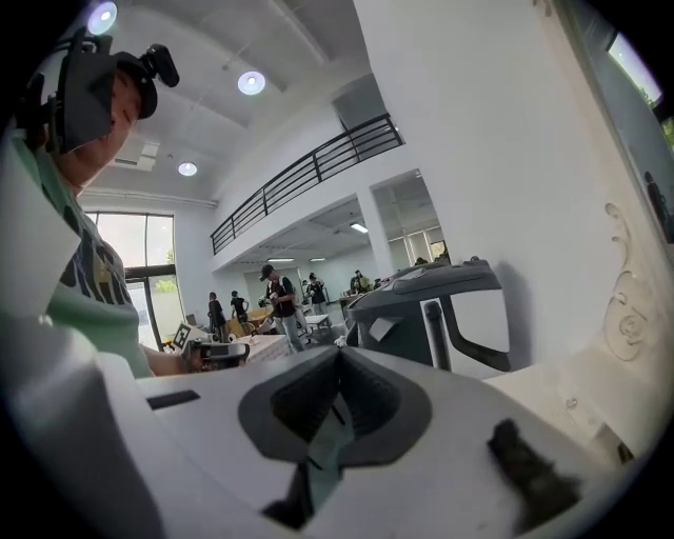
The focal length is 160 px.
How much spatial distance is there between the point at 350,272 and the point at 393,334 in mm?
4500

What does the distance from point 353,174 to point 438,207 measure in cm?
140.5

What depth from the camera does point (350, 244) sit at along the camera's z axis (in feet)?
17.14

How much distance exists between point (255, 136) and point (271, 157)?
0.94 meters

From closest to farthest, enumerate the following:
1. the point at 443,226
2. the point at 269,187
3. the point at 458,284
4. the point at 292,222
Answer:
1. the point at 458,284
2. the point at 443,226
3. the point at 292,222
4. the point at 269,187

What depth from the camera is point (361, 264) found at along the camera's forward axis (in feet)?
16.32

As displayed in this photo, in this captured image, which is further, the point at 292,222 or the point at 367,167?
the point at 292,222

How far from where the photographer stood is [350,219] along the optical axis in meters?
4.00

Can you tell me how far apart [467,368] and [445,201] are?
6.300 feet

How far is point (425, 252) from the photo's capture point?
5541mm

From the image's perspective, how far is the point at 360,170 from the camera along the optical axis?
2272mm

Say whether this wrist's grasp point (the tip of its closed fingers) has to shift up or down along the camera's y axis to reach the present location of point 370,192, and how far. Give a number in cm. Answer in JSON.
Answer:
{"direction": "up", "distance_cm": 124.1}

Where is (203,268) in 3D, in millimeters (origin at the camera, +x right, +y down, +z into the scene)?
(-4044, -33, 3858)

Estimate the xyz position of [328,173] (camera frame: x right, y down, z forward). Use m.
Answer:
(-0.235, -1.836, 2.730)

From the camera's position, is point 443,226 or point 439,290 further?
point 443,226

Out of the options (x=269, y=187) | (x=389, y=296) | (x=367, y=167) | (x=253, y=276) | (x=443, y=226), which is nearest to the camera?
(x=389, y=296)

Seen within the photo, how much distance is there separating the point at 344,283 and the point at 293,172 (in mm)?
3502

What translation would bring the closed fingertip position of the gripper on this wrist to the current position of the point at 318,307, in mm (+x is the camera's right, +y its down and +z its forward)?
(-560, 930, 3924)

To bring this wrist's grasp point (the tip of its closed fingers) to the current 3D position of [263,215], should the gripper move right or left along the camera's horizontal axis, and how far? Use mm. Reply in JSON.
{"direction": "left", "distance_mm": 1835}

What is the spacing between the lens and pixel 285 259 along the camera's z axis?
5057 millimetres

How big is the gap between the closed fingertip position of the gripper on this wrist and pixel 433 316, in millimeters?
554

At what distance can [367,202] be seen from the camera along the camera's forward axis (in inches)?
89.65

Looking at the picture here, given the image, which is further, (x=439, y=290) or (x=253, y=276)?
(x=253, y=276)

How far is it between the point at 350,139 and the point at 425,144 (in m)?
1.52

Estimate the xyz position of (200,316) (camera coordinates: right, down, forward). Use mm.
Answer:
(-3862, 1280, 3467)

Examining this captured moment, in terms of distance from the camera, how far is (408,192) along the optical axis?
2803 mm

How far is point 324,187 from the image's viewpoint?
8.407ft
